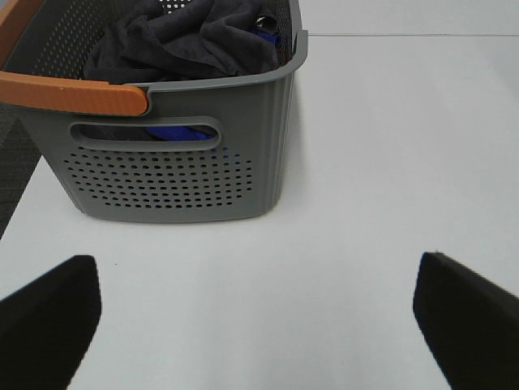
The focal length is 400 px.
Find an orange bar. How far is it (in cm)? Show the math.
Location: (74, 93)
Endpoints: (71, 111), (74, 79)
Span in the image = sqrt((74 - 71)**2 + (111 - 79)**2) = 32 px
True span ~ 2.5 cm
Depth = focal length * true span / span in the image = 400 * 2.5 / 32 = 31.2 cm
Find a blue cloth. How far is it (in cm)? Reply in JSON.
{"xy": [174, 132], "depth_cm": 44.3}
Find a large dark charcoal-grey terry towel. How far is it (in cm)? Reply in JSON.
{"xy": [182, 36], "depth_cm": 53.4}
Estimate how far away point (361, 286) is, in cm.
39.1
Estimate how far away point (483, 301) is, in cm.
9.0
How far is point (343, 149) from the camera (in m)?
0.518
